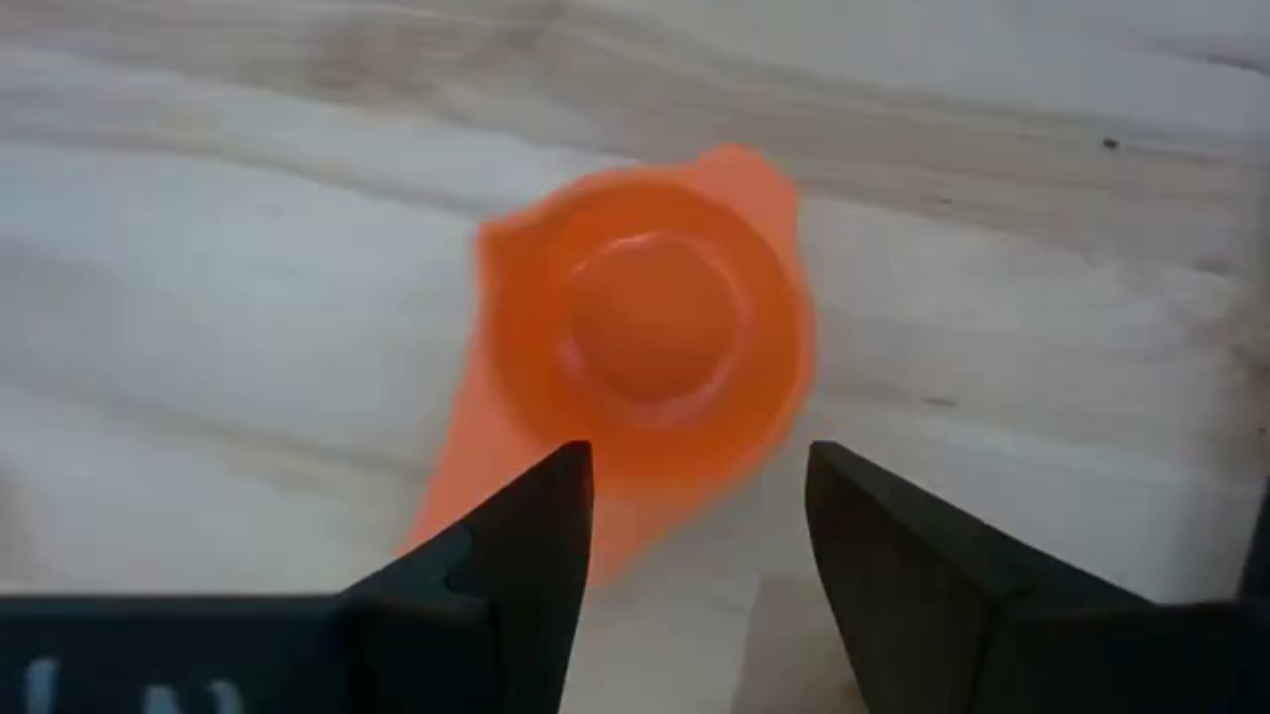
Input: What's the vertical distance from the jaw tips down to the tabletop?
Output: The tips are 4 centimetres up.
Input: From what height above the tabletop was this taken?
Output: It's 15 centimetres up.
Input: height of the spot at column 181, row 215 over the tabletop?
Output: It's 0 centimetres up.
